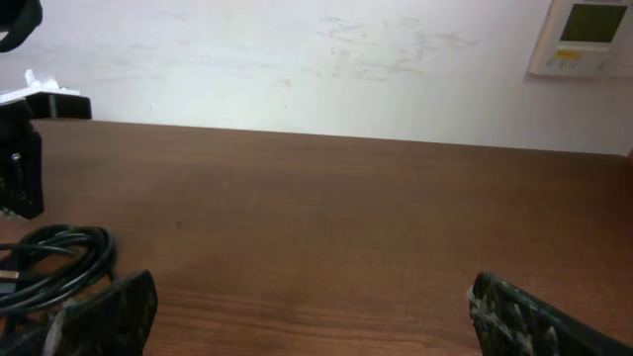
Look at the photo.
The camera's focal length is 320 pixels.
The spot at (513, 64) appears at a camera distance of 53.5 cm.
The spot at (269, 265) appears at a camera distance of 32.9 cm.
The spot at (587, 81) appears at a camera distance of 54.0 cm.
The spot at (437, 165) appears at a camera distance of 53.6 cm.
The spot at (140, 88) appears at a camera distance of 60.1 cm.
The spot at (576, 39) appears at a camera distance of 50.1 cm.
